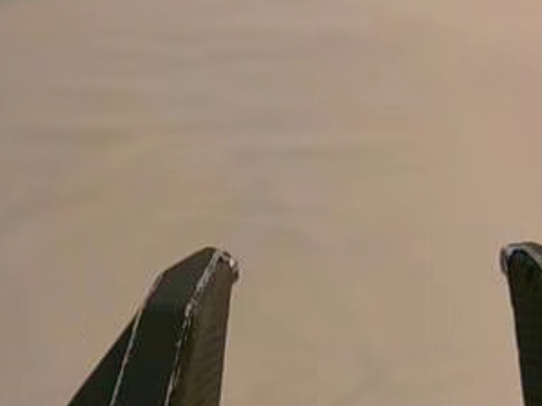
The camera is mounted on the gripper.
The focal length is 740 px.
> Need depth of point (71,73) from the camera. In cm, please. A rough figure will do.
76 centimeters
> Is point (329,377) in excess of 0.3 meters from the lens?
yes
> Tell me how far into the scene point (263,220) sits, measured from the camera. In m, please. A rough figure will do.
0.57 meters
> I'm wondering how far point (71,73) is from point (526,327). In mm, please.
715 millimeters
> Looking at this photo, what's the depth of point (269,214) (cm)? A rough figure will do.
57 centimeters
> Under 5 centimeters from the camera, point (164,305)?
no
